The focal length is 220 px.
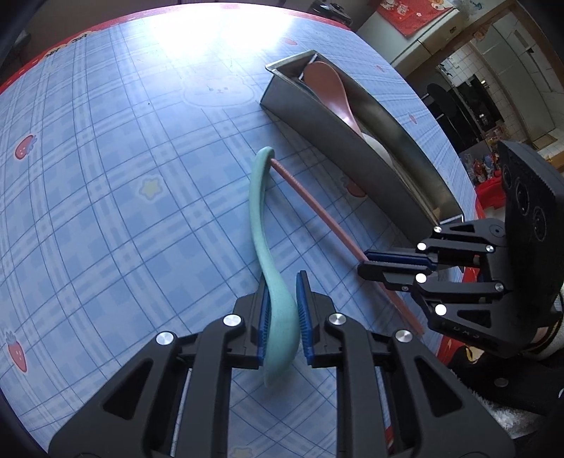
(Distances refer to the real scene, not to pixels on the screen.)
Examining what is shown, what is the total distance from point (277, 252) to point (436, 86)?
1.459 m

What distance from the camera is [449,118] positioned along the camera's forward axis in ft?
3.074

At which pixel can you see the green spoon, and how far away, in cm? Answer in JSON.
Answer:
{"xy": [261, 219], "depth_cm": 12.5}

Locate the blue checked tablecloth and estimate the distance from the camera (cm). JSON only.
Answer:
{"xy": [105, 176], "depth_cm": 9.8}

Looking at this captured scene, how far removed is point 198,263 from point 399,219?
170mm

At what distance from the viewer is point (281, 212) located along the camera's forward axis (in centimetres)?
14.2

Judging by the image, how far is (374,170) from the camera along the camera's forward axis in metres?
0.158

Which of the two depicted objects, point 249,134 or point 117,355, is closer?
point 117,355

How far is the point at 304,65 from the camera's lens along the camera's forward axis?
0.166 meters

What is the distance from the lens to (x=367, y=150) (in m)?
0.147

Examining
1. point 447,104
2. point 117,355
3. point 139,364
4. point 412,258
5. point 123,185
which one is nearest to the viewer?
point 139,364

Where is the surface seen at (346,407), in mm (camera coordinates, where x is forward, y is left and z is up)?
(39, -16, -45)

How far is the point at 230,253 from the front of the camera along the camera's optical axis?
0.120 m

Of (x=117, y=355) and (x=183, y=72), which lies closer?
(x=117, y=355)

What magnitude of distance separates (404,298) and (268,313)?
146mm

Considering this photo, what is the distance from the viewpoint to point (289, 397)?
10.6cm

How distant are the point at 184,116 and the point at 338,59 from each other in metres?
0.284

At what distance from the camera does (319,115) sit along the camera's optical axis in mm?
146

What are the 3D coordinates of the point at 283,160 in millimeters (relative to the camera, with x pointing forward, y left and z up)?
(155, 0, 48)
